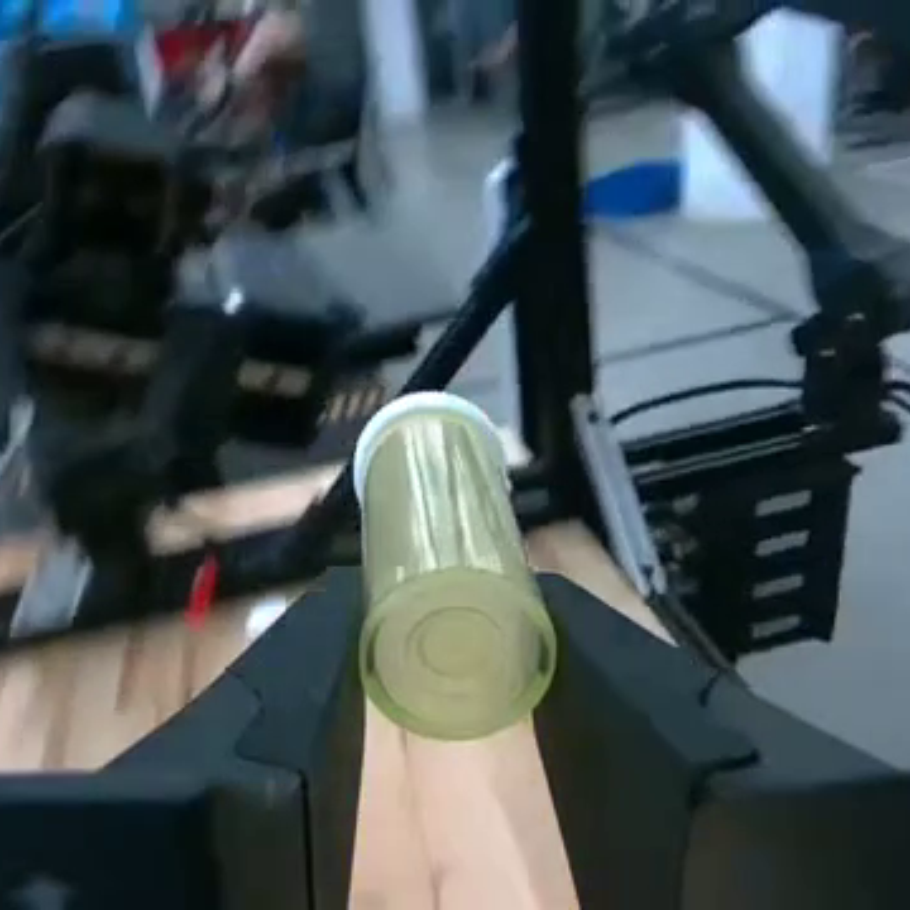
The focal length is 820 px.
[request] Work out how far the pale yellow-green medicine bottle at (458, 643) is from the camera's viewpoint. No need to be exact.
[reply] 9 centimetres from the camera.
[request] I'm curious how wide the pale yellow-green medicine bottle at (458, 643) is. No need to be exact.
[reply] That'd be about 2 centimetres.
